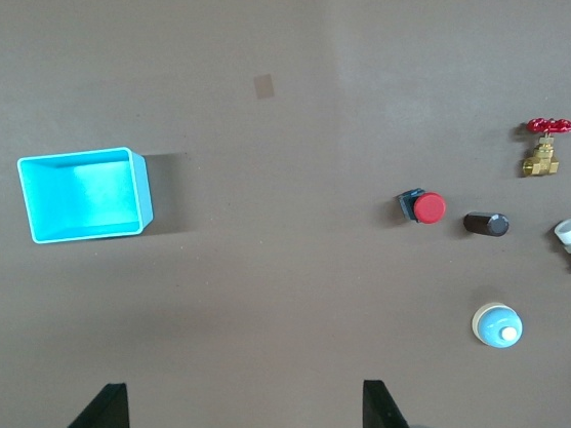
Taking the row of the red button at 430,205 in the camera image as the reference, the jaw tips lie below it.
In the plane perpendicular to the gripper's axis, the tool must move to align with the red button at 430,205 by 20.1 cm right and 7.6 cm up.
